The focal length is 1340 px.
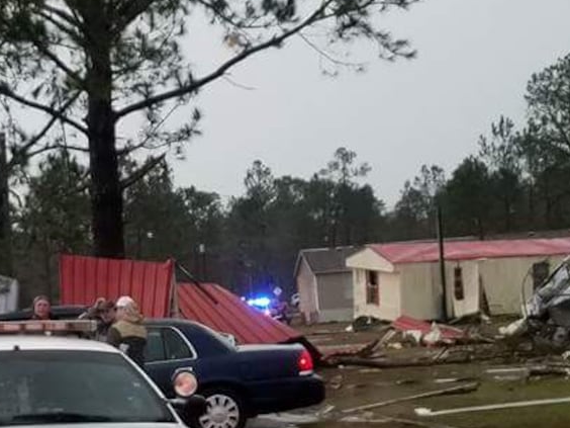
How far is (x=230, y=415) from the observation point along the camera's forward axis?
49.7ft

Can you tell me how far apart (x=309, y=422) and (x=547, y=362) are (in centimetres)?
764

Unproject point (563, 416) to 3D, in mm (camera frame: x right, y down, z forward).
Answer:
(2743, 2000, 13386)

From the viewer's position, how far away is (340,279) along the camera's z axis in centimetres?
7117

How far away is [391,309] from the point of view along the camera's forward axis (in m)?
54.2

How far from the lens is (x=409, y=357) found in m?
26.8

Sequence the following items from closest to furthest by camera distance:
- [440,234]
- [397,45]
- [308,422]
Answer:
1. [308,422]
2. [397,45]
3. [440,234]

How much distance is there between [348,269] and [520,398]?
5341 cm

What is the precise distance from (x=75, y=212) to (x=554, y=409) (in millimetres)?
13604

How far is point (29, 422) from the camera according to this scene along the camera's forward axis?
285 inches

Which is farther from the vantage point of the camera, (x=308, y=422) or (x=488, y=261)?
(x=488, y=261)

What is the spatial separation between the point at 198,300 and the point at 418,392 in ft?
22.2

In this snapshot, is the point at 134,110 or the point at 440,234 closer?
the point at 134,110

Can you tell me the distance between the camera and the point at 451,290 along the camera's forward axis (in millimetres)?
53411

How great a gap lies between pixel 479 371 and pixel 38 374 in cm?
1490

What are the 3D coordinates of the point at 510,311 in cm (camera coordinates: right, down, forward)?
(857, 371, 5169)

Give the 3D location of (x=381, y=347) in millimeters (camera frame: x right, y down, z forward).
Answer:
(2252, 3126, 31526)

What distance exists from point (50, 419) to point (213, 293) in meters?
17.7

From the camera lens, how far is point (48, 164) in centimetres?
2510

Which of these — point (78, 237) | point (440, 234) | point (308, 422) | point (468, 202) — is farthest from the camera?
point (468, 202)

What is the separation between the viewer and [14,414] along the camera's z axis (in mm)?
7373

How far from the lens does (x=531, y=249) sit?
2120 inches
